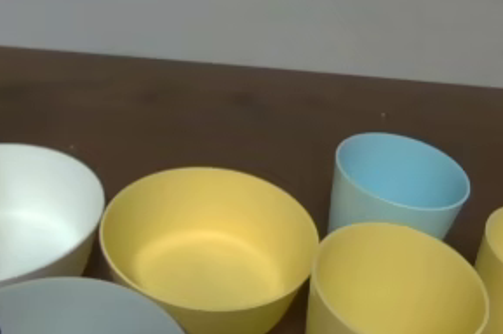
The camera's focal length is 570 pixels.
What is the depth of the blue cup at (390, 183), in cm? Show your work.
Real size ≈ 7.5 cm
Endpoints: (335, 180), (469, 189)
Size in pixels = √((469 − 335)² + (189 − 180)²) = 134 px
Depth = focal length × real size / size in pixels = 570 × 7.5 / 134 = 31.9 cm
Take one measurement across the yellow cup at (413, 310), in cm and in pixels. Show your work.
Real size ≈ 7.3 cm
Endpoints: (309, 309), (488, 311)
Size in pixels = √((488 − 309)² + (311 − 309)²) = 179 px
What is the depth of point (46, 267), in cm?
26.4
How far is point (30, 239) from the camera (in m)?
0.34
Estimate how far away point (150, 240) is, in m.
0.34
